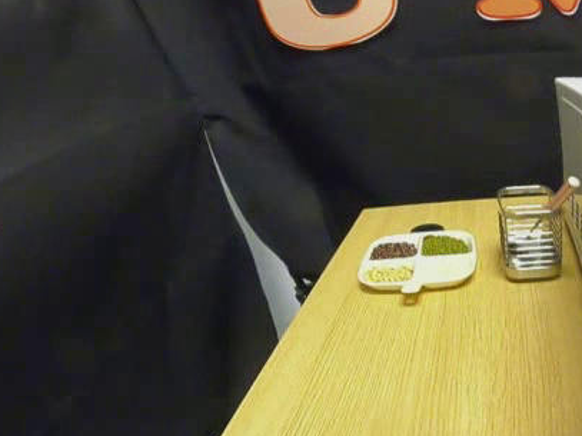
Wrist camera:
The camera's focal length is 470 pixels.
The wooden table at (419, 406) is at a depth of 36.3cm.
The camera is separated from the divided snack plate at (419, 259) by 61.6cm.
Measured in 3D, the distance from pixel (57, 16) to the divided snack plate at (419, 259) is 80.5cm.
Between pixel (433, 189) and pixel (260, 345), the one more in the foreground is pixel (433, 189).
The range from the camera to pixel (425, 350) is 44.1cm.
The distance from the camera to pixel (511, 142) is 81.1cm.
